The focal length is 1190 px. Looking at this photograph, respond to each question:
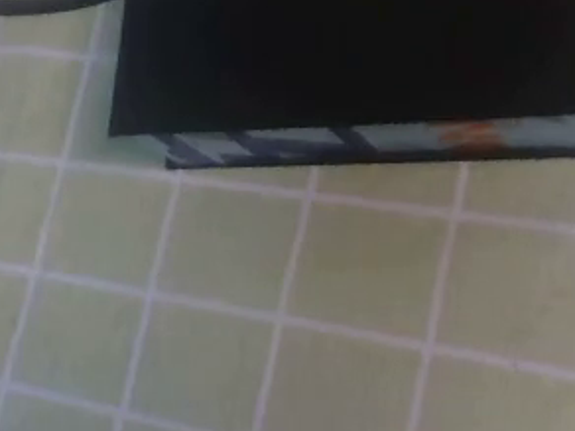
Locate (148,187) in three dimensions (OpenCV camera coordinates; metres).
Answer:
(-0.048, -0.009, 0.409)

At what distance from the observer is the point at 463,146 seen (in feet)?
1.13

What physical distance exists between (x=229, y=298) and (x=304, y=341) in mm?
31

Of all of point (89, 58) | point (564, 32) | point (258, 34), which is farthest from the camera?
point (89, 58)

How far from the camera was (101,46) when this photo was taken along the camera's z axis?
435 mm

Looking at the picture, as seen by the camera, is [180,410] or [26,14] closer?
[180,410]

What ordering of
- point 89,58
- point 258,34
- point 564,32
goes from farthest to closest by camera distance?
point 89,58, point 258,34, point 564,32

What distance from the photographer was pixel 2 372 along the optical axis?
0.41m

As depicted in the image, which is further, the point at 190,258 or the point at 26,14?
the point at 26,14

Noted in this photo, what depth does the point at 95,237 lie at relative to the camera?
1.357 ft

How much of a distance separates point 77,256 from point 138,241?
25 millimetres

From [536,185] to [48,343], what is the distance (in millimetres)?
175

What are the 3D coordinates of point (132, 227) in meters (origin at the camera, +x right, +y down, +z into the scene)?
(-0.053, 0.004, 0.408)

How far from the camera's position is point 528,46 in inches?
12.52

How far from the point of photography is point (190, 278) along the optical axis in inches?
15.48

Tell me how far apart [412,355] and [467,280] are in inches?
1.08

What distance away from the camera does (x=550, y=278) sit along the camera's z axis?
338 millimetres

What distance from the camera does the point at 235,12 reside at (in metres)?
0.36

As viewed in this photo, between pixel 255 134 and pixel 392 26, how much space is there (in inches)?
2.05

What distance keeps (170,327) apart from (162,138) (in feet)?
0.21

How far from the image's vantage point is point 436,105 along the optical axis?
12.84 inches

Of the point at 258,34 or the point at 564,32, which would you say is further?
the point at 258,34

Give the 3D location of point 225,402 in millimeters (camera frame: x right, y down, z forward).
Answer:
(-20, 59, 375)
